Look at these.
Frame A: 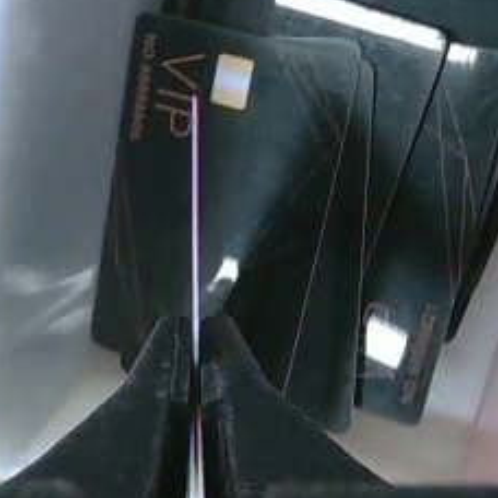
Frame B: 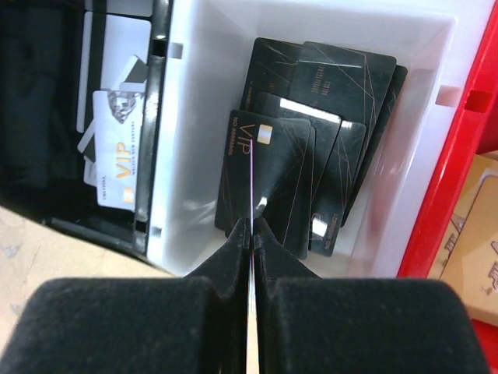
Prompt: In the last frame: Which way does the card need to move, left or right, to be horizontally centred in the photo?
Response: Left

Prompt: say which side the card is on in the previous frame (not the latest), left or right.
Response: Right

